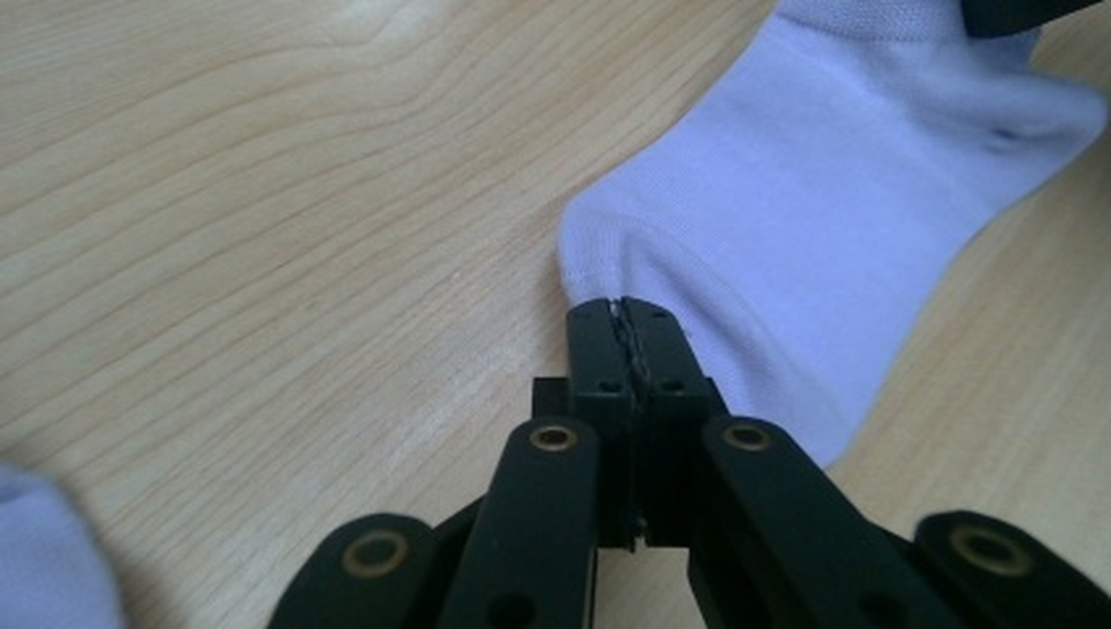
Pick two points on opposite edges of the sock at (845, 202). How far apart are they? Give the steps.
True span ≈ 8.0 cm
Edge pixels: (709, 92), (938, 277)
Span in the image = √((938 − 709)² + (277 − 92)²) = 294 px
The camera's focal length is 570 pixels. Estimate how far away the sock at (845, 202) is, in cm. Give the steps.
Depth = focal length × true span / span in the image = 570 × 8.0 / 294 = 15.5 cm
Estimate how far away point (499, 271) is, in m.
0.134
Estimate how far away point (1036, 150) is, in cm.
16.6
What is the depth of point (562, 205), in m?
0.144
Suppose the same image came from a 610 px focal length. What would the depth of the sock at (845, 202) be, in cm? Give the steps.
Depth = focal length × true span / span in the image = 610 × 8.0 / 294 = 16.6 cm
